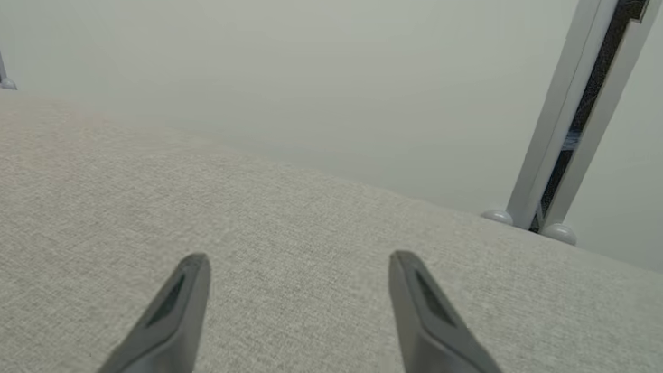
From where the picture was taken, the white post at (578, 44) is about 0.449 m away.
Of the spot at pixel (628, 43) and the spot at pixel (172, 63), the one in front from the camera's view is the spot at pixel (628, 43).
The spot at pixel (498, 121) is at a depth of 0.509 m.
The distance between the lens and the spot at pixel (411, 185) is 0.586 m.
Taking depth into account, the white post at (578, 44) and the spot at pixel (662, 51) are 0.068 m apart.
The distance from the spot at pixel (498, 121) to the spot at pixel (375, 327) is 0.382 m.
